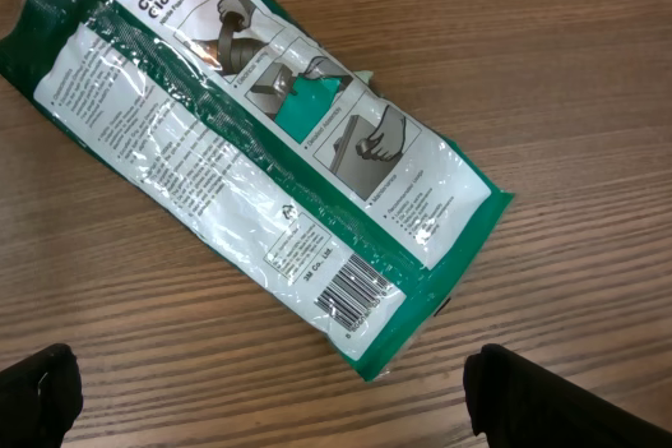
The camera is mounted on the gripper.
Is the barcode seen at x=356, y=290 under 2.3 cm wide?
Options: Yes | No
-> No
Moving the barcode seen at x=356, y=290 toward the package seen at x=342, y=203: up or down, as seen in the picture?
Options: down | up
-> up
